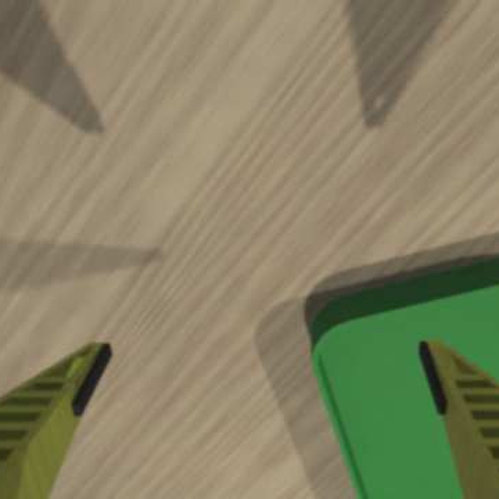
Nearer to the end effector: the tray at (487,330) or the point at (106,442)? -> the tray
